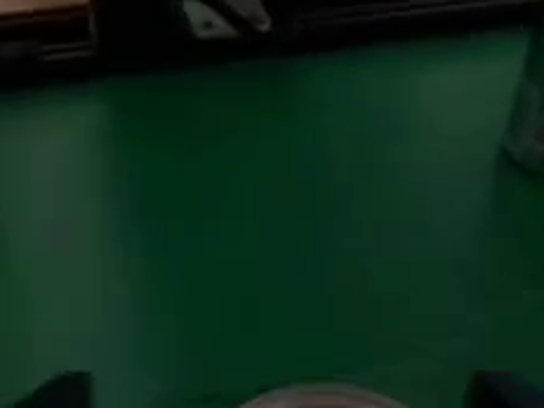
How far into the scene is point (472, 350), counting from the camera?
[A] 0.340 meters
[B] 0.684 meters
[A]
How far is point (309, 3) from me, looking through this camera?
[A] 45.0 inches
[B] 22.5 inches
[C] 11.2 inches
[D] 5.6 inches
[B]
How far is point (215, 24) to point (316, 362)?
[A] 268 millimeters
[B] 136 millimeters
[A]
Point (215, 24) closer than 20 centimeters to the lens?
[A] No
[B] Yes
[A]
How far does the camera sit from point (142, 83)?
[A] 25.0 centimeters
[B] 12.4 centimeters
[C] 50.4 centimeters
[C]
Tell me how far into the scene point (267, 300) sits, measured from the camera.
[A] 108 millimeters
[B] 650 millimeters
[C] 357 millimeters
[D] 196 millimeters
[C]
